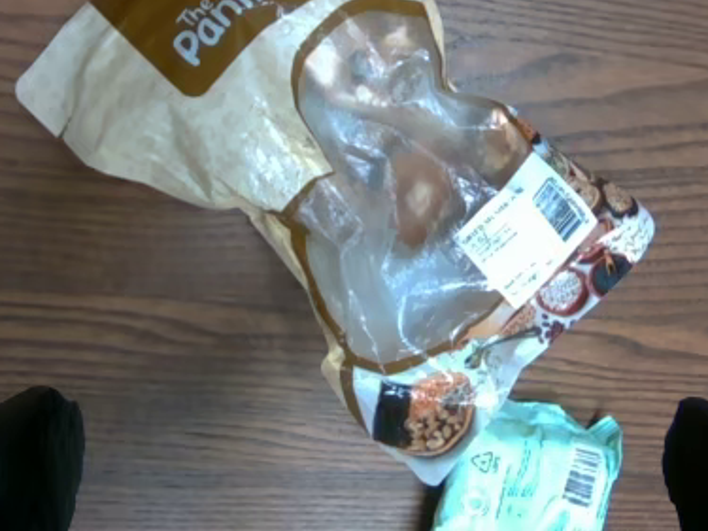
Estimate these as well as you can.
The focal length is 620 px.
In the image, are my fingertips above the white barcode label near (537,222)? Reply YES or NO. NO
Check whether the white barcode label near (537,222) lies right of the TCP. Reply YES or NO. YES
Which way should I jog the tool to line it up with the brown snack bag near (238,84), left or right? left
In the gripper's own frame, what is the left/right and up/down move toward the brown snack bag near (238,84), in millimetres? left 41, then up 20
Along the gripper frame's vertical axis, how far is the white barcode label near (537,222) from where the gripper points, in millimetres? down 35
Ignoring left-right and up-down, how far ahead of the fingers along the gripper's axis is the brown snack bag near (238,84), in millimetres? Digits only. 125
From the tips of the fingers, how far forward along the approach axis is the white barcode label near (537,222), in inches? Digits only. 5.3
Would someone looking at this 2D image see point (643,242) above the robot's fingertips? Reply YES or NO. YES
